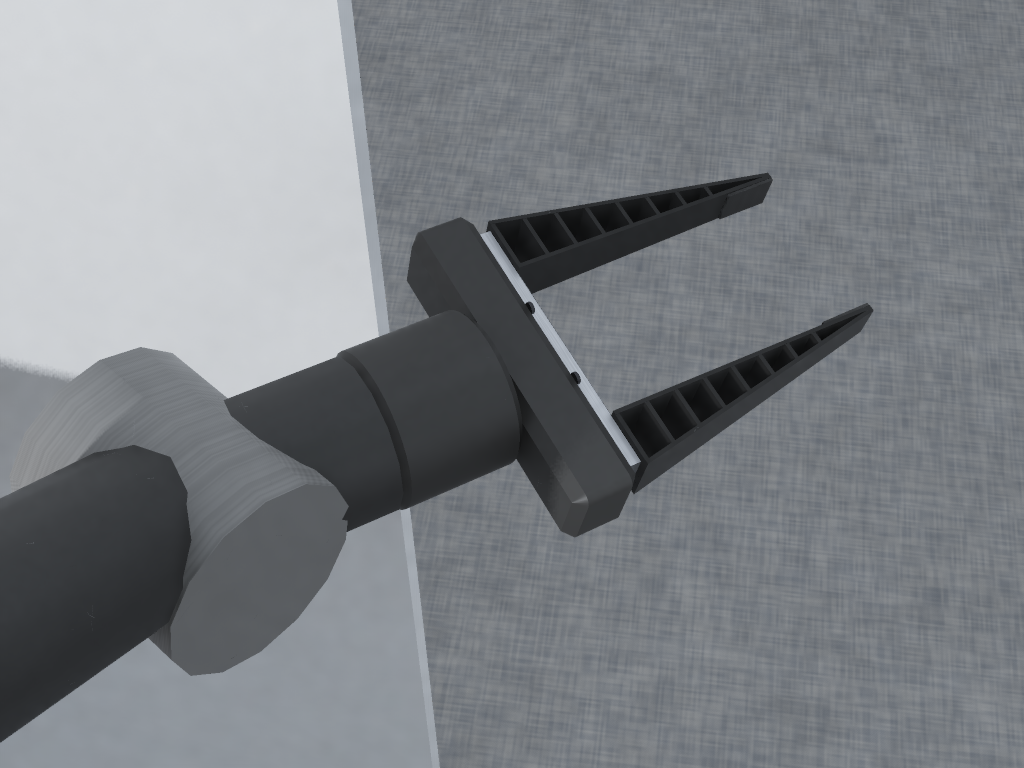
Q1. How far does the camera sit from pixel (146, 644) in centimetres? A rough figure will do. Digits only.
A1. 105

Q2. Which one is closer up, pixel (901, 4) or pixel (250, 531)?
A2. pixel (250, 531)

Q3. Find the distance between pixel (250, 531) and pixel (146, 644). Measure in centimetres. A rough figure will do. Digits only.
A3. 60

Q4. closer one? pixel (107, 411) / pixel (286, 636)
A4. pixel (107, 411)

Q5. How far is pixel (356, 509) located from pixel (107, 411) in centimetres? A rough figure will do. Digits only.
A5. 9

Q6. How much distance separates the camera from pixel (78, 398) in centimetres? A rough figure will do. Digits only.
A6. 50

